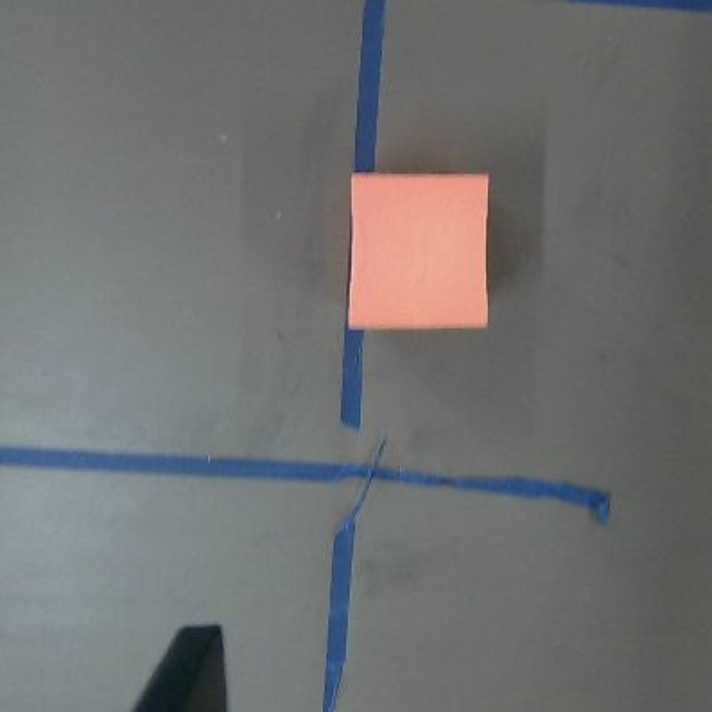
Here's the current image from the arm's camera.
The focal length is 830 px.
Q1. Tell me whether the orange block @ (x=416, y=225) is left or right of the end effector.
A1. left

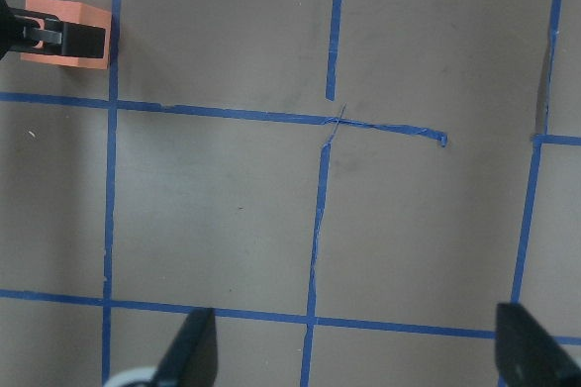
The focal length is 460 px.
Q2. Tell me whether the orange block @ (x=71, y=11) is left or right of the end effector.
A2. left

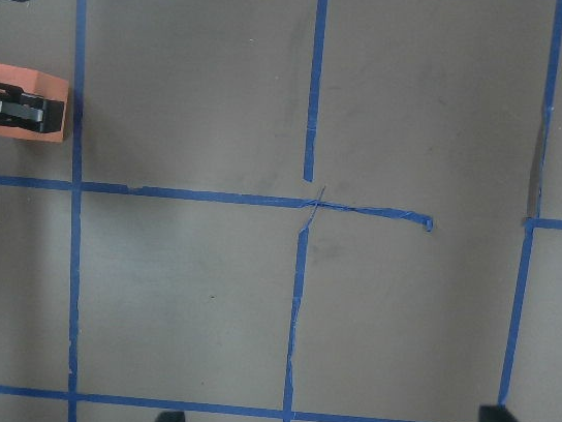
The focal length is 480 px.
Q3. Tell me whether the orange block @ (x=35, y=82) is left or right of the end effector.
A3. left

